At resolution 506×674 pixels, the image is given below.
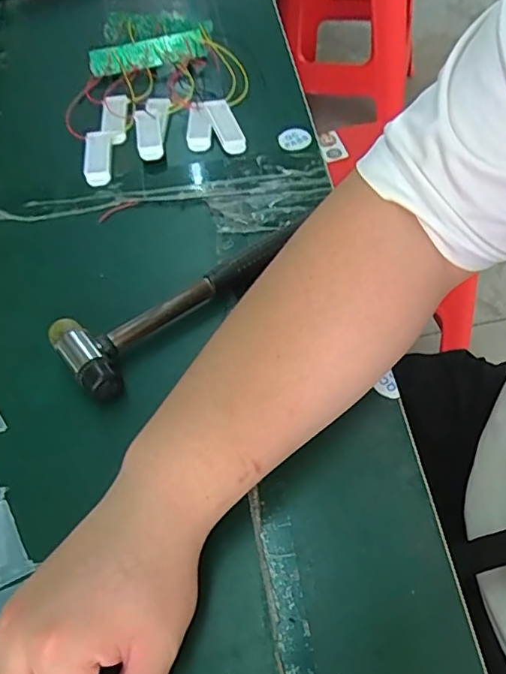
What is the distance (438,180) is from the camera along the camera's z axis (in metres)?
0.310

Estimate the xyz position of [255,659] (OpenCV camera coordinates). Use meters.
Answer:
(0.001, 0.162, 0.247)

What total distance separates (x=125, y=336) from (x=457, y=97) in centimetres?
23.6

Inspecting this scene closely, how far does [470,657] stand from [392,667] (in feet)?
0.131

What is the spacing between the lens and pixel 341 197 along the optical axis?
34.1cm

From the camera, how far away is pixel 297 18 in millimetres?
1664

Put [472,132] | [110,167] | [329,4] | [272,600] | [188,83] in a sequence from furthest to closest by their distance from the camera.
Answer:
1. [329,4]
2. [188,83]
3. [110,167]
4. [472,132]
5. [272,600]

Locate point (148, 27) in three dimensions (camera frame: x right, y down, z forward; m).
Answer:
(-0.095, -0.287, 0.610)

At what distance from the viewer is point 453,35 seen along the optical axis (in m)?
2.175

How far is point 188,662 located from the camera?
25.1 cm

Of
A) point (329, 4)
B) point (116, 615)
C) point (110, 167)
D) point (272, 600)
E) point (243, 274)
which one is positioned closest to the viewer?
point (116, 615)

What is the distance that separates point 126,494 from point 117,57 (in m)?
0.453

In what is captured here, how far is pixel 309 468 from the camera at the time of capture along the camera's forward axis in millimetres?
309

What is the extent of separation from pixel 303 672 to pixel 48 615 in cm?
12.3

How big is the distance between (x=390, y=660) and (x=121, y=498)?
158 mm

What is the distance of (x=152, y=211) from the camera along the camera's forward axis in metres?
0.465

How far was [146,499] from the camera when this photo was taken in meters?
0.254

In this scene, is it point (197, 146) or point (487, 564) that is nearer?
point (487, 564)

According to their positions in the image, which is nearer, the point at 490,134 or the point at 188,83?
the point at 490,134

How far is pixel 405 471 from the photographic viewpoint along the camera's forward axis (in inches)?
11.75

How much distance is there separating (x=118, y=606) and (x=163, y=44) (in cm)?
52.3

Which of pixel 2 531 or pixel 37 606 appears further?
pixel 2 531

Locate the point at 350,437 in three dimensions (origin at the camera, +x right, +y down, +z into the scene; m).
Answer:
(0.059, 0.062, 0.317)
